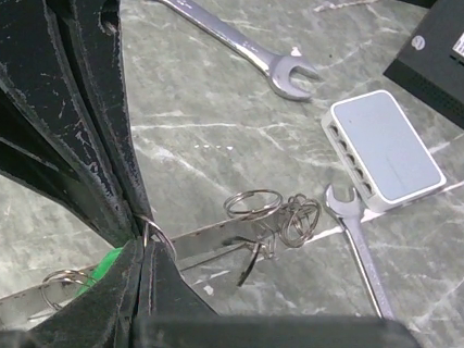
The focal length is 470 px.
**Question:** Which way, left or right, is the wrong direction to pan the camera to centre the white multi-port box at (379,147)?
Options: left | right
**Answer:** left

**Question:** Which side should I shove the white multi-port box at (379,147) from, left or right, so it slides out of the frame across the more distant side edge?
Options: left | right
**Answer:** right

